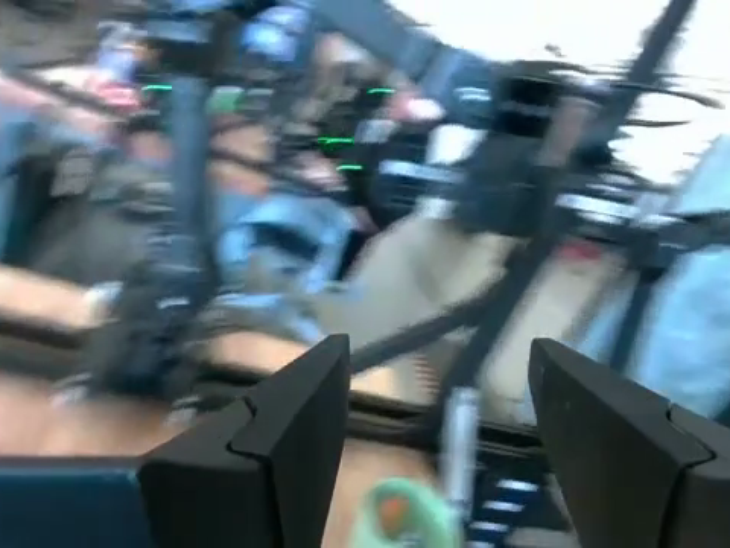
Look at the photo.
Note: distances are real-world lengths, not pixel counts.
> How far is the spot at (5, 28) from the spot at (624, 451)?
About 6453 mm.
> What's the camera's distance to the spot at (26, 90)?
About 1346 mm.
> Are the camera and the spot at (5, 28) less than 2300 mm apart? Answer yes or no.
No.
